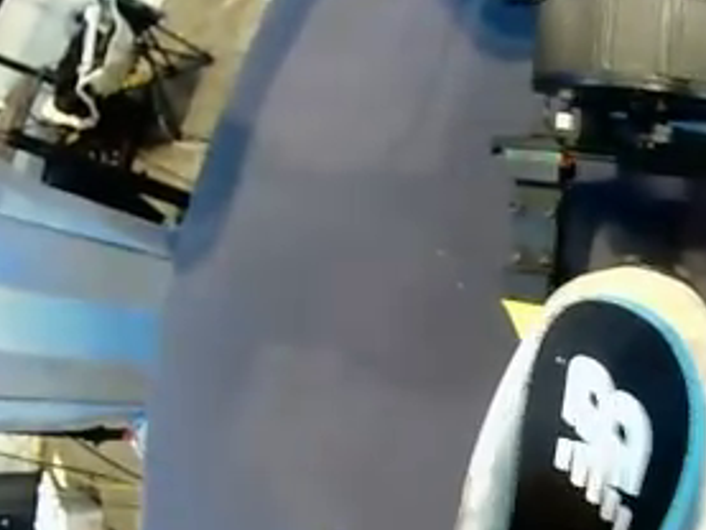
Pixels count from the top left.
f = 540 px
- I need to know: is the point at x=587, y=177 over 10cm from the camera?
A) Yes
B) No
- A
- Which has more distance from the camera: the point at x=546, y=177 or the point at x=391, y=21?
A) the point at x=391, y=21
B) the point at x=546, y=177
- A
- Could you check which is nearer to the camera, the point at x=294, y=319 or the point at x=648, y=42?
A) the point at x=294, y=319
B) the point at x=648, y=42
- B
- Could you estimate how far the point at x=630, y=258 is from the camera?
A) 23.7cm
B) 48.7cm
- A
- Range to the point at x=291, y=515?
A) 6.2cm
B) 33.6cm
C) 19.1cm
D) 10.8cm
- B
